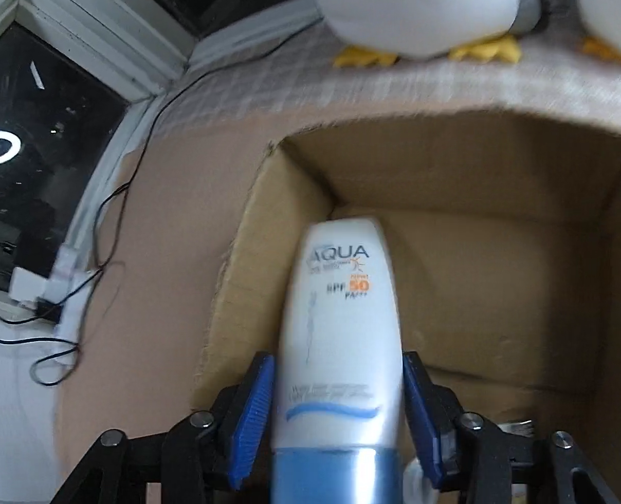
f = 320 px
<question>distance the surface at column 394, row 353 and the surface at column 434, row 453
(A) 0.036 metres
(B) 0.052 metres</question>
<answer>B</answer>
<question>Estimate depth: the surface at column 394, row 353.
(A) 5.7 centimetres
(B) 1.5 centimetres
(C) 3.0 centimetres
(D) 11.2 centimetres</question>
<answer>D</answer>
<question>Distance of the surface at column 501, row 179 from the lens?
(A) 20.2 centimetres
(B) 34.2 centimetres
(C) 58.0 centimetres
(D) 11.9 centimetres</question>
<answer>D</answer>
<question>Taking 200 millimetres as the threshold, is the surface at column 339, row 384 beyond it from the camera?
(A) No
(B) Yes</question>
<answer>A</answer>
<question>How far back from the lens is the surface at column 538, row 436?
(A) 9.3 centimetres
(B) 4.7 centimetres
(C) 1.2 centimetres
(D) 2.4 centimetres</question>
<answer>A</answer>
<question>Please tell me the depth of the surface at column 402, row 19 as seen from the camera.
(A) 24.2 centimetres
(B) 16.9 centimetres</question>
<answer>B</answer>
